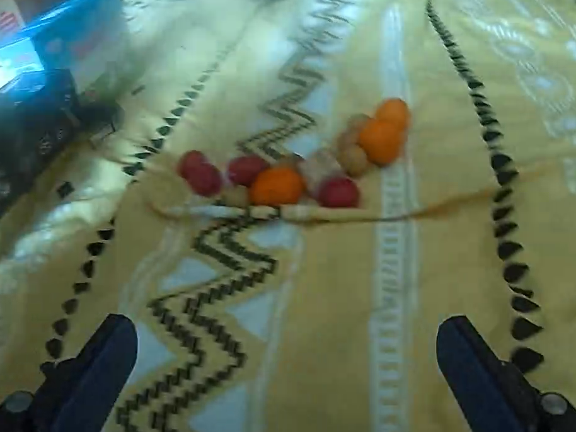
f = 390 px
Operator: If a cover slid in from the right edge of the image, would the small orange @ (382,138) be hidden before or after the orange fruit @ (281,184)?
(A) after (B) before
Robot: (B) before
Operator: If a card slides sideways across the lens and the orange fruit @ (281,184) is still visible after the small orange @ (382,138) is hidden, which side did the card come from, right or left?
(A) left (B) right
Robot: (B) right
